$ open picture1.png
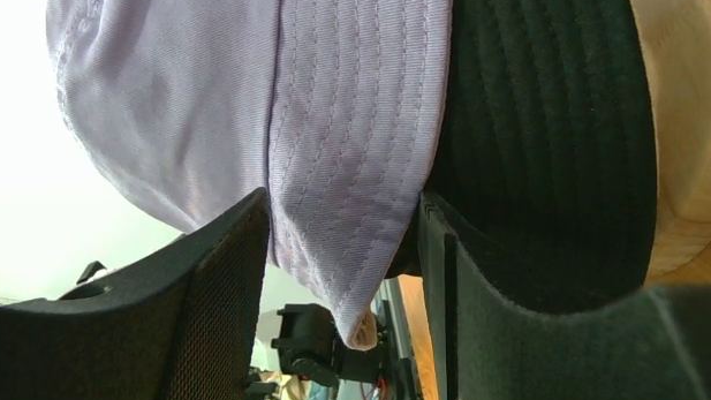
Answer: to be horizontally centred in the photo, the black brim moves left.
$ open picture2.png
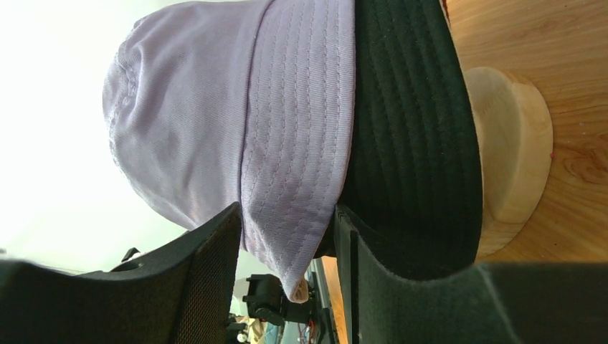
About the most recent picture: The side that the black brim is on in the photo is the right.
